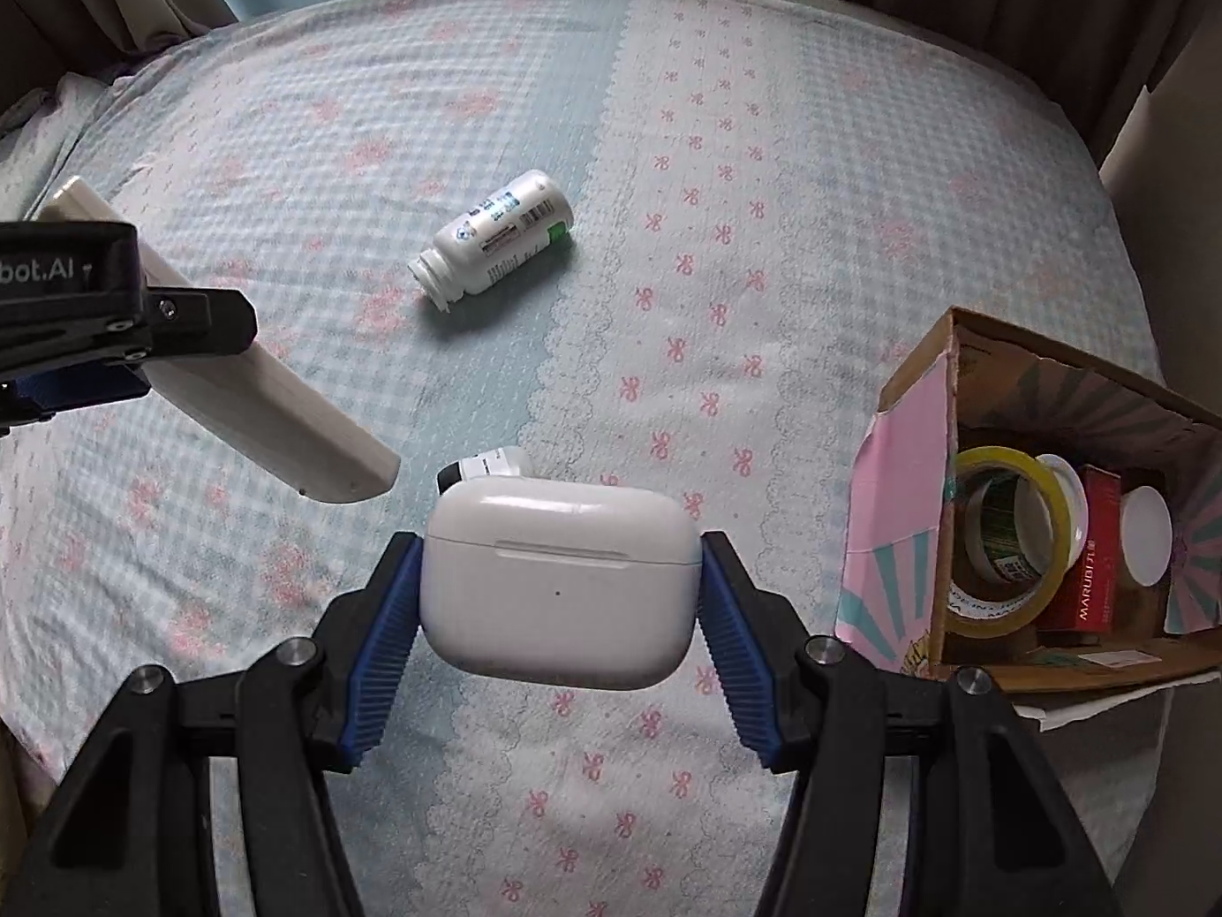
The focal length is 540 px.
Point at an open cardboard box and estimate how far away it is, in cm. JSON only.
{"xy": [917, 503], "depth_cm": 20.3}
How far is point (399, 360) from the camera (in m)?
0.343
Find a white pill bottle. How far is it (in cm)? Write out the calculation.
Pixel: (498, 242)
Opposite edges: (421, 288), (562, 193)
Size in pixels = sqrt((562 - 421)^2 + (288 - 193)^2) = 170 px
True size ≈ 10.8 cm
Distance = focal length * true size / size in pixels = 540 * 10.8 / 170 = 34.3 cm
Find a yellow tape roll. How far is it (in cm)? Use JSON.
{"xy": [1006, 538], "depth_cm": 21.0}
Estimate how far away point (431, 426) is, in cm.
32.4
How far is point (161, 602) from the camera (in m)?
0.291
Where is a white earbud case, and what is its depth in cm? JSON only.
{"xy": [555, 591], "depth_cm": 10.0}
